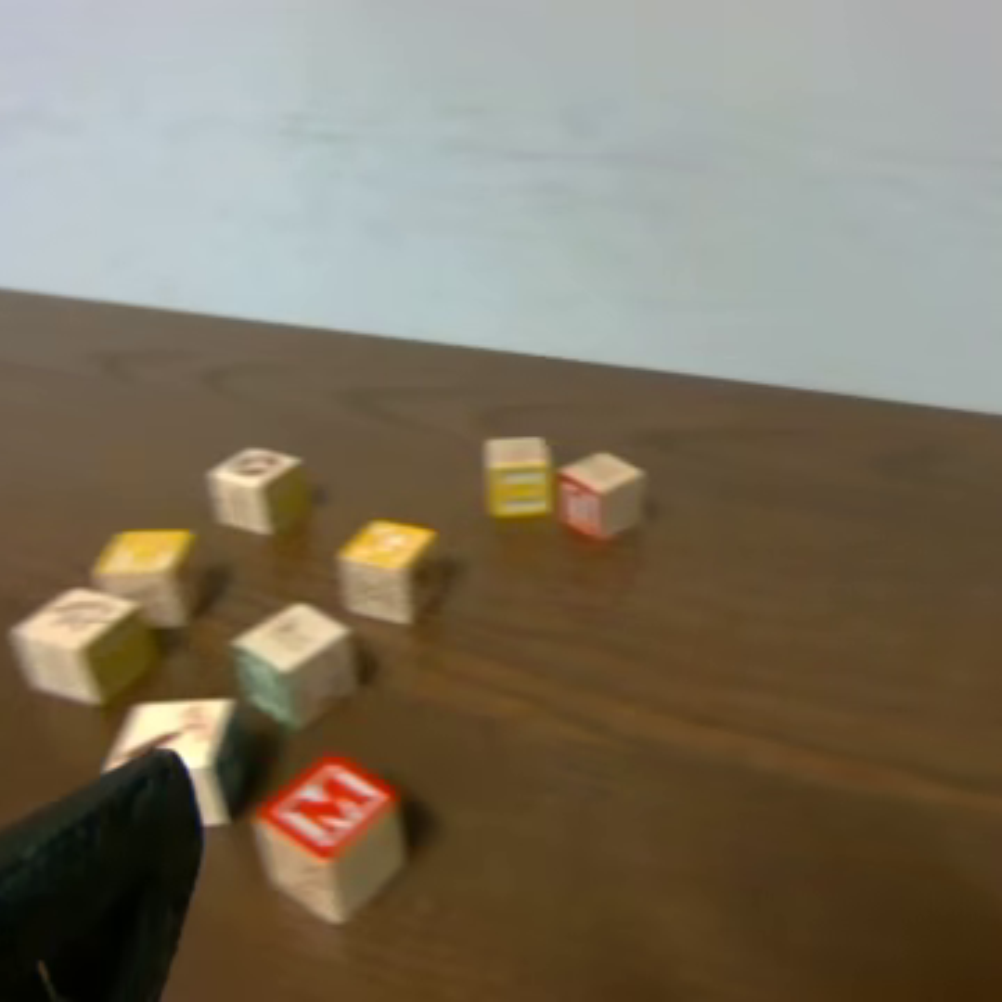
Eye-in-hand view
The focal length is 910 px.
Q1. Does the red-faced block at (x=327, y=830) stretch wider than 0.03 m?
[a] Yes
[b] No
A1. a

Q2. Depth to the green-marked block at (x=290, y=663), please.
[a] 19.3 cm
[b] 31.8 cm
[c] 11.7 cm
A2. b

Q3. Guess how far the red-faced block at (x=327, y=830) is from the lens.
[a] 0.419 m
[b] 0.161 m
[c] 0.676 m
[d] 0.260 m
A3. d

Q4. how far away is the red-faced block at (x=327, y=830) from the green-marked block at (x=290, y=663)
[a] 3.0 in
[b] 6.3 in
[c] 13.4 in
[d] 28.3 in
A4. a

